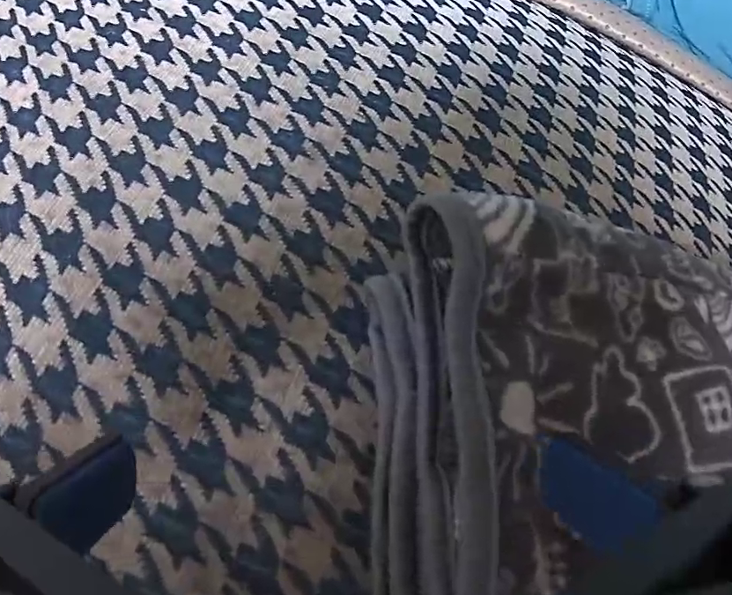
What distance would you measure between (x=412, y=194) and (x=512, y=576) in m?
0.152

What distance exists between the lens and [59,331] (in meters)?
0.185

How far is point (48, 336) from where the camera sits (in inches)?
7.22

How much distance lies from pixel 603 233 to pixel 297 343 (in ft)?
0.380

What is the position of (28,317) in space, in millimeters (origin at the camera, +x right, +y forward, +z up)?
(-103, 184, -6)

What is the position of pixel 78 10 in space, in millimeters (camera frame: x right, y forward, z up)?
(-132, 264, 133)

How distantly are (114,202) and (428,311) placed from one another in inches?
4.48

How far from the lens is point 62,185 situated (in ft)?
0.696

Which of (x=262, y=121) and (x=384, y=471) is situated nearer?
(x=384, y=471)

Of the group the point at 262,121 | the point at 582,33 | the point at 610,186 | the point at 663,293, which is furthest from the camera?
the point at 582,33

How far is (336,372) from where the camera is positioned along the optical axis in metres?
0.207

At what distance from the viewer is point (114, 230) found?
0.691 ft

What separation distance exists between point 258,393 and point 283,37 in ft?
0.579

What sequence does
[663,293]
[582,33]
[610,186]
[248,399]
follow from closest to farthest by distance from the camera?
[248,399], [663,293], [610,186], [582,33]

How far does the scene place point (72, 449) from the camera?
0.168 metres

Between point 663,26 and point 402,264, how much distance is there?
0.988 ft

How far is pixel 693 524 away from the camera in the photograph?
7.5 cm

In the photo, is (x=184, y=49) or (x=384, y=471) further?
(x=184, y=49)

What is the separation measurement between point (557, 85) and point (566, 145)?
4.7 centimetres

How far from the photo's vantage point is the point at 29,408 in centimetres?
17.0

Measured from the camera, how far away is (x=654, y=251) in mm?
233

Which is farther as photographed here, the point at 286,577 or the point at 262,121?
the point at 262,121

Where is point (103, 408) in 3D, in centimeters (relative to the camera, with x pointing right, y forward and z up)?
(-7.5, 17.8, -3.2)
